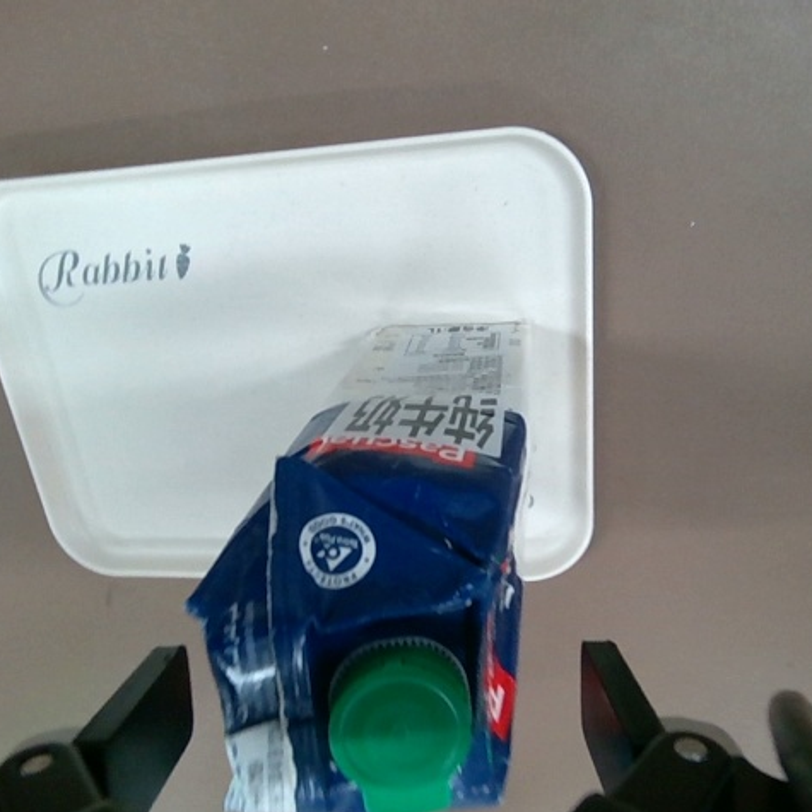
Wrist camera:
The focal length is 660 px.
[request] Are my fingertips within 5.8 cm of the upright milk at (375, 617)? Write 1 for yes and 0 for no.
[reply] 1
